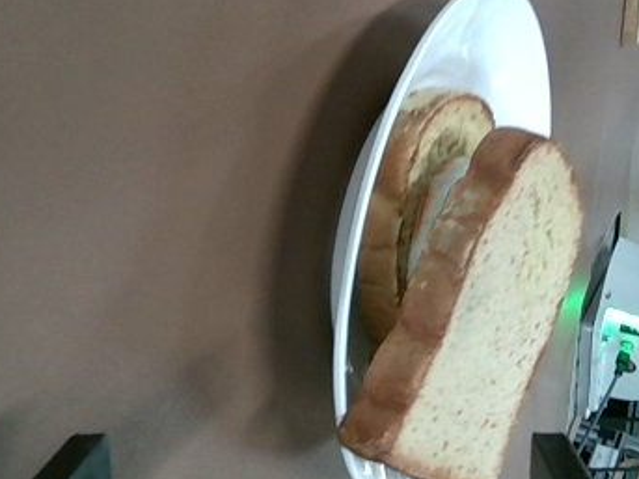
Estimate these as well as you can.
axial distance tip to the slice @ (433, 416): 8.2 centimeters
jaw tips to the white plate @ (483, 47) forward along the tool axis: 16.0 centimeters
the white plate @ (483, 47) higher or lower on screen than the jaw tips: Higher
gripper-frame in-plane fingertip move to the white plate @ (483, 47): Right 6.0 centimeters, up 10.5 centimeters
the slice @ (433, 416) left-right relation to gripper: Right
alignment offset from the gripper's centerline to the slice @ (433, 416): Right 3.3 centimeters, down 2.7 centimeters
